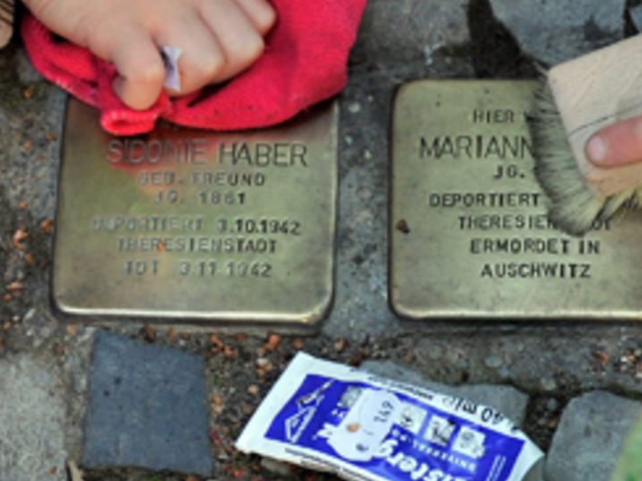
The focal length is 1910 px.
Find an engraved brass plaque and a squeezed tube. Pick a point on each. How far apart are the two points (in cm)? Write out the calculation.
Engraved brass plaque: at (197, 222), depth ≈ 66.9 cm
Squeezed tube: at (404, 446), depth ≈ 62.2 cm
Difference in the image plane ≈ 10.6 cm
Depth difference = 66.9 - 62.2 = 4.7 cm
Total distance = sqrt(difference in the image plane^2 + depth difference^2) = sqrt(10.6^2 + 4.7^2) = 11.6 cm
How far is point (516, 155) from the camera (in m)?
0.672
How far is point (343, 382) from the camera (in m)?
0.636
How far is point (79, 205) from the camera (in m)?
0.673
